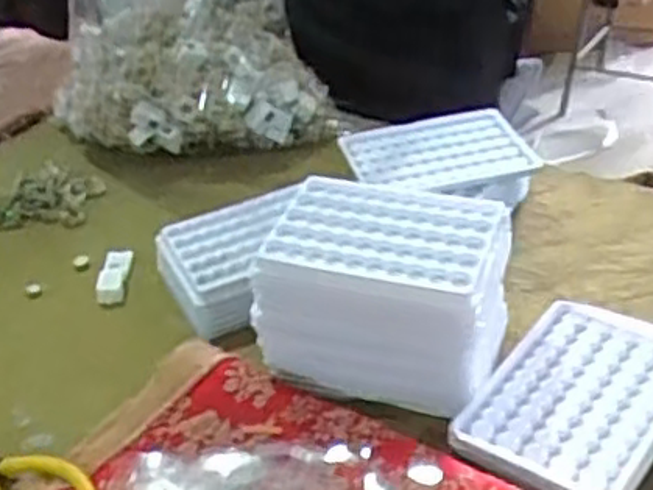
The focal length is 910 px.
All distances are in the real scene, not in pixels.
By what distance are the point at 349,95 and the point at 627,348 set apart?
0.83 metres

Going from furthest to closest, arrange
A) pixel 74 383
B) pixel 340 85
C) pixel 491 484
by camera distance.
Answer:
1. pixel 340 85
2. pixel 74 383
3. pixel 491 484

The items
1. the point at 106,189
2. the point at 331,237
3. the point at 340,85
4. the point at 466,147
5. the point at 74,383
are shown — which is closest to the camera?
the point at 331,237

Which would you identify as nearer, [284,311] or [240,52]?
[284,311]

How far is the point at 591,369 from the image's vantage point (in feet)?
1.68

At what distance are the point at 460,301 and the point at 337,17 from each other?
813 millimetres

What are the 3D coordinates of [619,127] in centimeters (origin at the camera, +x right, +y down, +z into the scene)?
(66.4, -26.7, 208.4)

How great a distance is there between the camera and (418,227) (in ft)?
1.65

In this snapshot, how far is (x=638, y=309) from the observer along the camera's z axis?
23.08 inches

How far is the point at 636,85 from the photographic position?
2031 mm

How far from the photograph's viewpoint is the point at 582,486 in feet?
1.48

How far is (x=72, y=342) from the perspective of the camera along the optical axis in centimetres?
60.4

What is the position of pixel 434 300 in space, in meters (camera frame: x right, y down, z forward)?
(0.054, 0.028, 0.460)

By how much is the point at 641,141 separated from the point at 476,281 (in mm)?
1719

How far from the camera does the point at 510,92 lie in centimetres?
127.0

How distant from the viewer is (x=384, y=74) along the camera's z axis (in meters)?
1.25

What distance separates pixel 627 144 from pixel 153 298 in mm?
1652

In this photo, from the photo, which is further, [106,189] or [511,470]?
[106,189]

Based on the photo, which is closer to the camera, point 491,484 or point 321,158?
point 491,484

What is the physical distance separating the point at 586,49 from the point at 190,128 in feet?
5.49

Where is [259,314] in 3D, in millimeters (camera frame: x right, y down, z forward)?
(-38, 39, 515)

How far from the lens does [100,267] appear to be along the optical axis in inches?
25.90

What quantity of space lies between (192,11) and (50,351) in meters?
0.34
